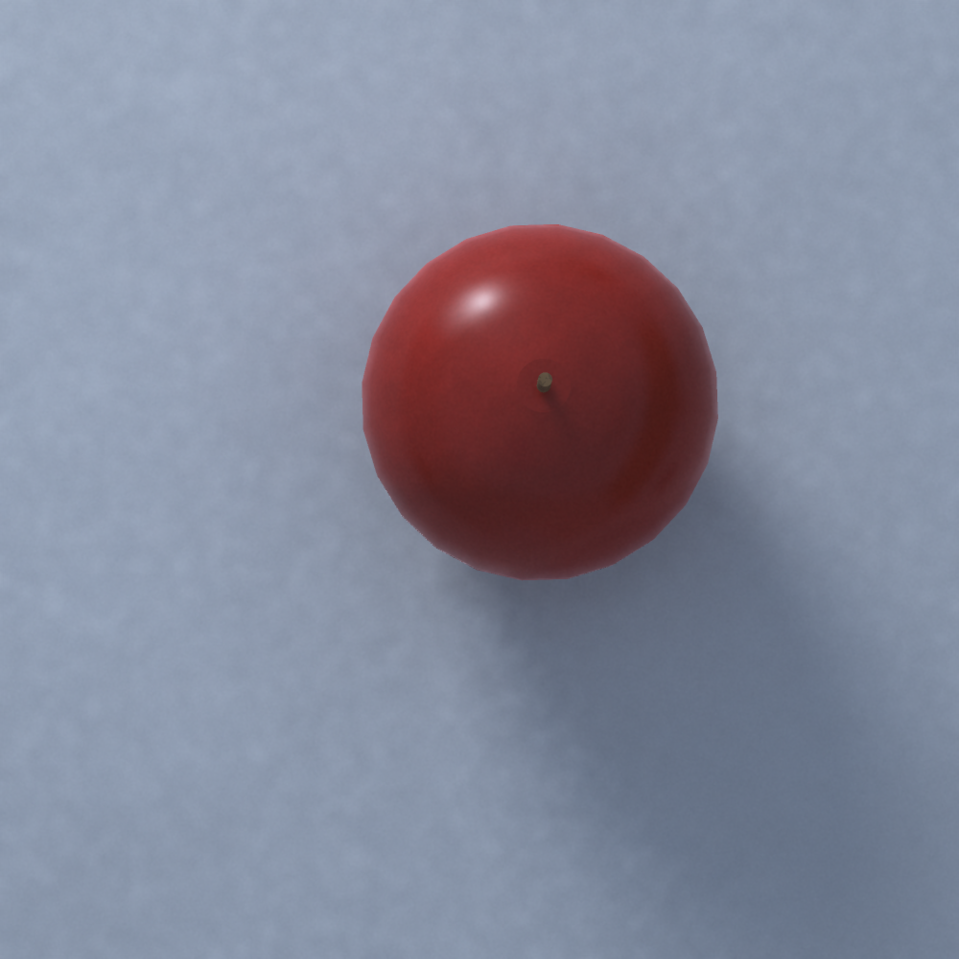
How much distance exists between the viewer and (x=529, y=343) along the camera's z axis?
49.9cm

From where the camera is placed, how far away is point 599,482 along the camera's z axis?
501 mm

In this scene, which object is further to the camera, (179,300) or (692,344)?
(179,300)

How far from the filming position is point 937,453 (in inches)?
22.02

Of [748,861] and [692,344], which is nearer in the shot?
[692,344]

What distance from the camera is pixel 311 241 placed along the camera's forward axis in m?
0.562

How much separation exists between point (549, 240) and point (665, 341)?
0.029 metres

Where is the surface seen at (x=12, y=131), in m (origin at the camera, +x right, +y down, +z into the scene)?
(-0.095, -0.070, 0.563)

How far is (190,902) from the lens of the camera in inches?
21.75

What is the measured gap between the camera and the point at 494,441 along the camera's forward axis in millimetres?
498

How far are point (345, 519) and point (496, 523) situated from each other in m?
0.061

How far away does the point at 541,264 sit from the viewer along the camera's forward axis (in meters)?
0.506

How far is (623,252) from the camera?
0.517 m

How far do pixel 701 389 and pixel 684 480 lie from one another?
17 mm

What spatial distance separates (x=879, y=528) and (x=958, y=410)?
2.9 cm

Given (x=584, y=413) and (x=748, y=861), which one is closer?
(x=584, y=413)

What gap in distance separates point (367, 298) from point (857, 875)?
5.96 inches

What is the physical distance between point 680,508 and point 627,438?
2.7cm

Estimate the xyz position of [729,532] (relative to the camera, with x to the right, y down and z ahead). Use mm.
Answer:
(50, 11, 558)

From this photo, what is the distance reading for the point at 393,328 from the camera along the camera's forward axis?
51.4cm

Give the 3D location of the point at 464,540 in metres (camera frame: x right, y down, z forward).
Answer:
(-0.003, 0.011, 0.512)
